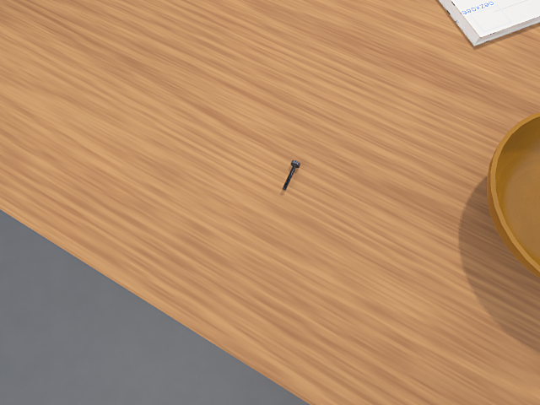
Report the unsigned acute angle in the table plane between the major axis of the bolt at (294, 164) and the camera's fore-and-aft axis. 24°
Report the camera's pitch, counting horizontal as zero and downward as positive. 70°
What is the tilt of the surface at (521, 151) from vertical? 46°
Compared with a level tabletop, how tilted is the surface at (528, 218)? 0°
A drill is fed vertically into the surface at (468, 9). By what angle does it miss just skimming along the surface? 90°
